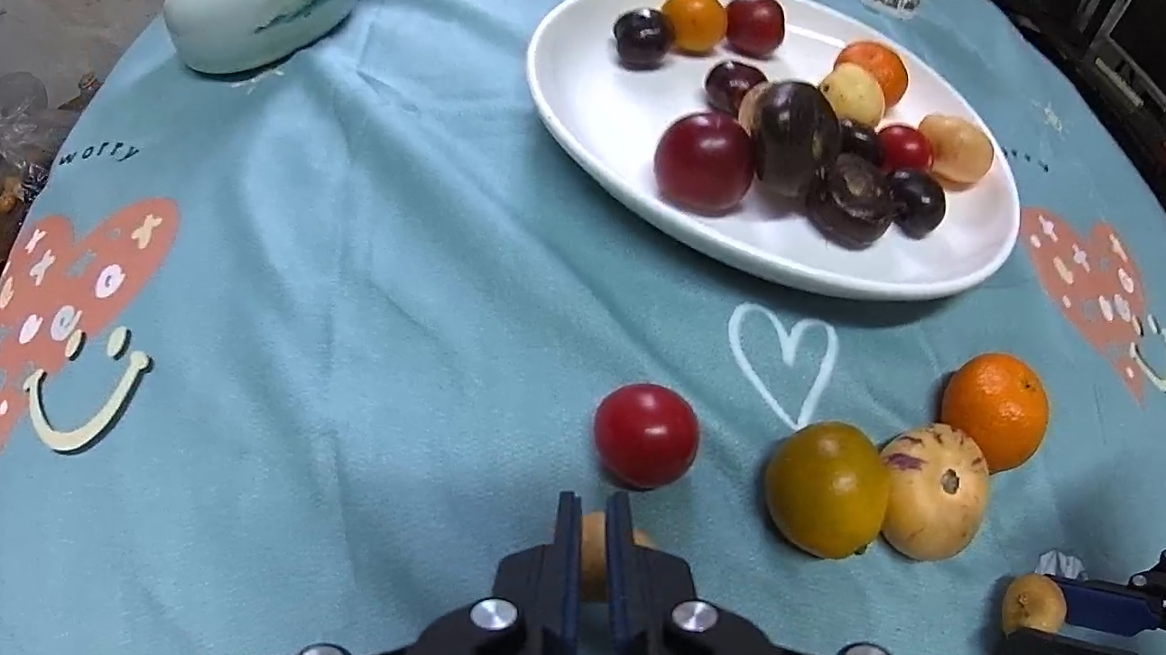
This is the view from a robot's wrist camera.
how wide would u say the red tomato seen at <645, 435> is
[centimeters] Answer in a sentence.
For the red tomato seen at <645, 435>, the width is 3.0 cm.
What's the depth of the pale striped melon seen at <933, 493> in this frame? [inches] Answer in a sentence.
Relative to the camera, the pale striped melon seen at <933, 493> sits at a depth of 5.7 in.
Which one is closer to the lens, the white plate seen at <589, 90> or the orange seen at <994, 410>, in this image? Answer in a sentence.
The nearer to the camera, of the white plate seen at <589, 90> and the orange seen at <994, 410>, is the orange.
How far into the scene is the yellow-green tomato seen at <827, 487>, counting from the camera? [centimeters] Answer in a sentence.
The camera sees the yellow-green tomato seen at <827, 487> at a depth of 14.1 cm.
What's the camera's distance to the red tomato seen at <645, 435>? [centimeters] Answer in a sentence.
In this image, the depth of the red tomato seen at <645, 435> is roughly 15.2 cm.
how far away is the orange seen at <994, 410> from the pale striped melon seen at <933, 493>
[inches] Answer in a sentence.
The orange seen at <994, 410> lies at a distance from the pale striped melon seen at <933, 493> of about 1.8 in.
